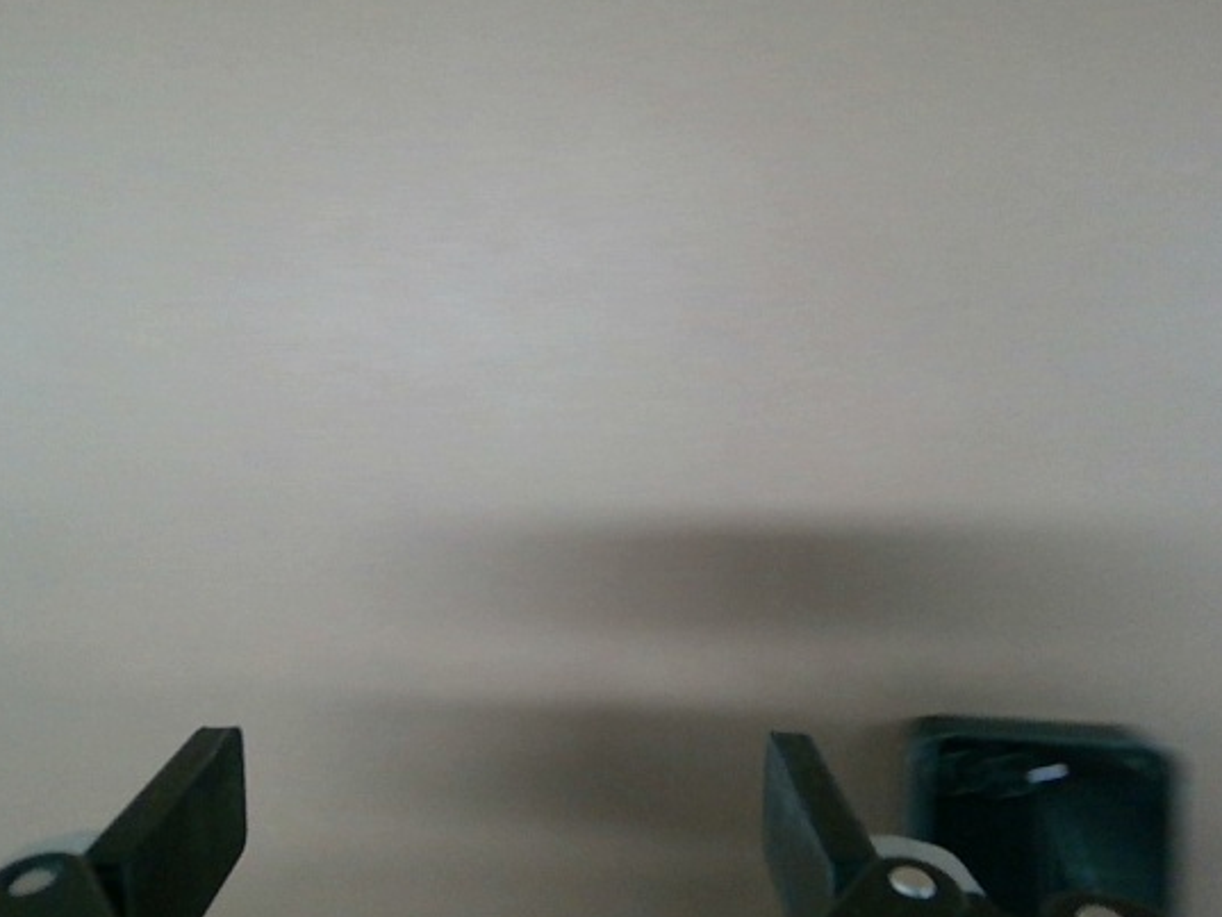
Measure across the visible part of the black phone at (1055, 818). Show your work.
Real span ≈ 6.8 cm
Edges: (906, 818), (1175, 818)
Span in pixels = 1175 - 906 = 269 px
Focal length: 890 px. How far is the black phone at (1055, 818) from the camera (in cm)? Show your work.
Distance from the camera = focal length × real span / span in pixels = 890 × 6.8 / 269 = 22.5 cm
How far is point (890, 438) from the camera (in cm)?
26.5
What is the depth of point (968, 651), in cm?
26.3
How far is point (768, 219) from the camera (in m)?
0.267
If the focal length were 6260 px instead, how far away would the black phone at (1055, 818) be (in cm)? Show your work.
Distance from the camera = focal length × real span / span in pixels = 6260 × 6.8 / 269 = 158.2 cm
